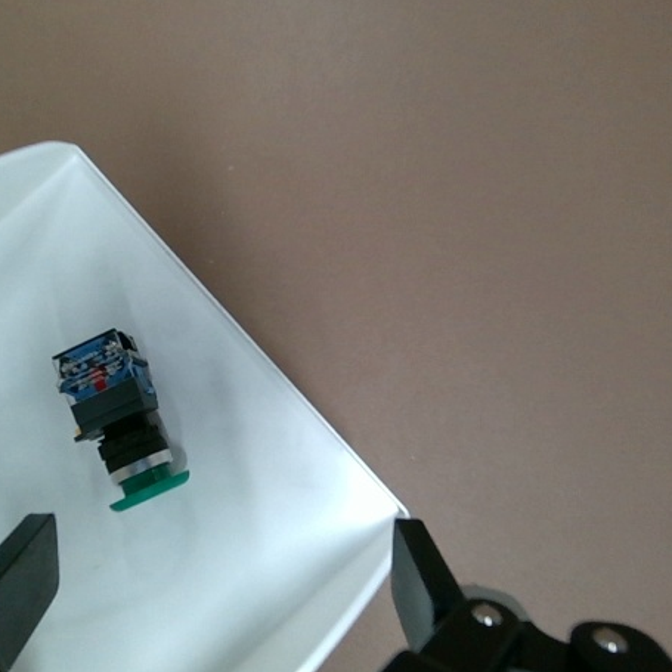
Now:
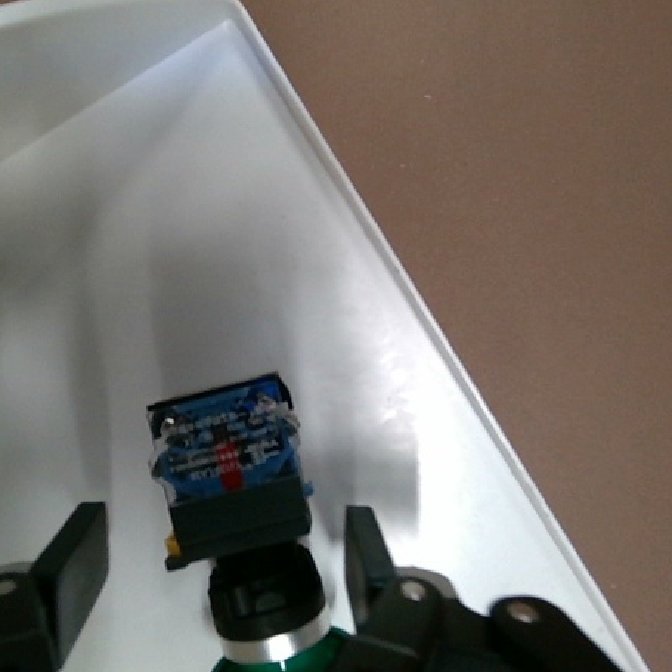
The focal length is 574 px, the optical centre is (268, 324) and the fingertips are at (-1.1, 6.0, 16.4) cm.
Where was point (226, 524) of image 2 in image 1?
[101, 408]
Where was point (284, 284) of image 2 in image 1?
[125, 287]
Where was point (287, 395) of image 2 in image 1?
[124, 337]
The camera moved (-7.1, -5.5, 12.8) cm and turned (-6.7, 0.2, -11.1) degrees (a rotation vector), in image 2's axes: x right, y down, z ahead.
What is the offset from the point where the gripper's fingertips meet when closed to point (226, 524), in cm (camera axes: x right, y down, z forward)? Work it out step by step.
Match in image 1: (101, 408)
Lens distortion: small
With the camera's turn undone = (101, 408) rotated by (6.7, -0.2, 11.1) degrees = (93, 307)
Shift in y = 307 - 524 = -217 px
Pixels from centre = 307 - 324 = -17 px
Depth = (focal length · move down - pixels from centre · move ahead) / shift = (574 · (-5.5) - (-17) · 12.8) / (-217) = (-3157 - (-217.6)) / (-217) = -2939.4 / (-217) = 13.5 cm
Right of the camera = (x - centre x) · depth / focal length = (226 - 268) · 13.5 / 574 = -1.0 cm
Down from the camera = (y - centre y) · depth / focal length = (524 - 324) · 13.5 / 574 = 4.7 cm
From the fingertips = (right, down, depth) - fingertips = (-1.0, 4.7, 13.5) - (-1.1, 6.0, 16.4) = (0.1, -1.3, -2.9) cm
Would closing now pinch that exact spot? maybe
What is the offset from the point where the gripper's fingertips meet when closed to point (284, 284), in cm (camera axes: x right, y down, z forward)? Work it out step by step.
Match in image 1: (125, 287)
Lens distortion: small
With the camera's turn undone = (125, 287) rotated by (6.7, -0.2, 11.1) degrees = (137, 191)
Shift in x = 137 - 284 = -147 px
Pixels from centre = 137 - 268 = -131 px
Depth = (focal length · move right - pixels from centre · move ahead) / shift = (574 · (-7.1) - (-131) · 12.8) / (-147) = (-4075.4 - (-1676.8)) / (-147) = -2398.6 / (-147) = 16.3 cm
Right of the camera = (x - centre x) · depth / focal length = (284 - 268) · 16.3 / 574 = 0.5 cm
Down from the camera = (y - centre y) · depth / focal length = (284 - 324) · 16.3 / 574 = -1.1 cm
From the fingertips = (right, down, depth) - fingertips = (0.5, -1.1, 16.3) - (-1.1, 6.0, 16.4) = (1.6, -7.1, -0.1) cm
Would closing now pinch that exact spot? no
